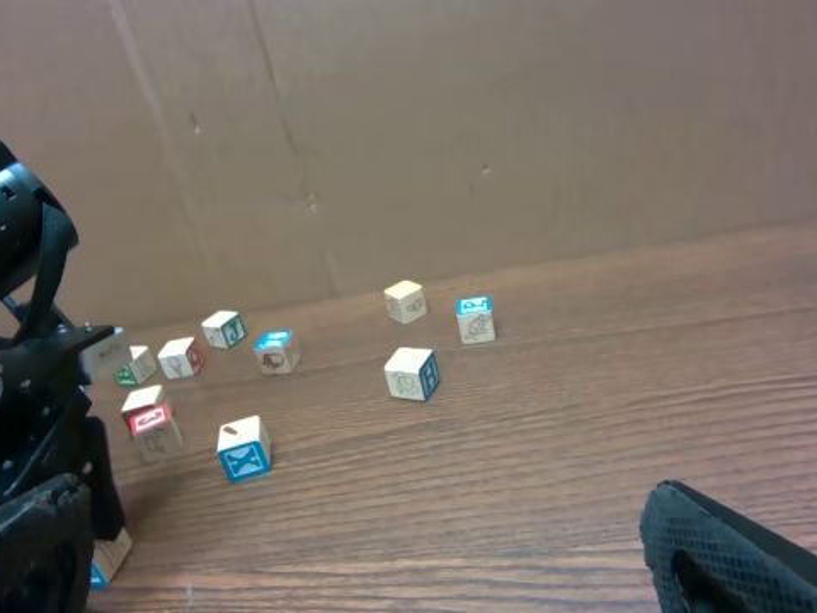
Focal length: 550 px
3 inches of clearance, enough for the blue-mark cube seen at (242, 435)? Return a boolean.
True
